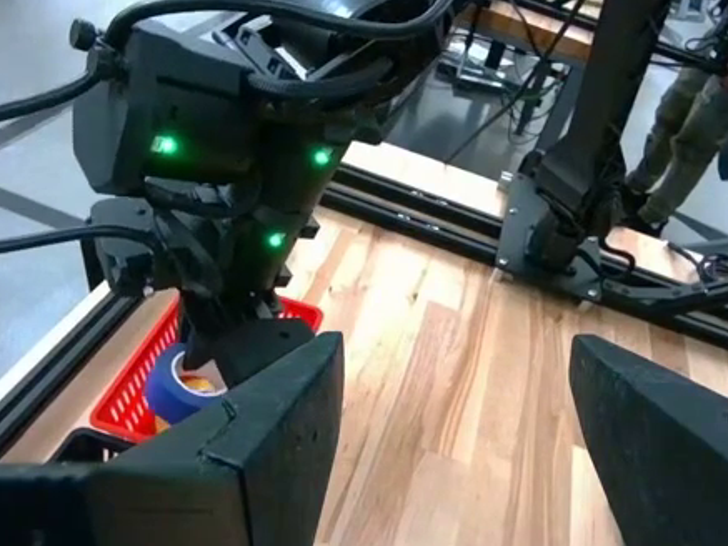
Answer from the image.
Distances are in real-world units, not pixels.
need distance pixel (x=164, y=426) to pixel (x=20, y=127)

206.4 centimeters

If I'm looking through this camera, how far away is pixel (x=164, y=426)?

39.3 centimeters

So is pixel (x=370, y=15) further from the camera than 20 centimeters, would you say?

yes

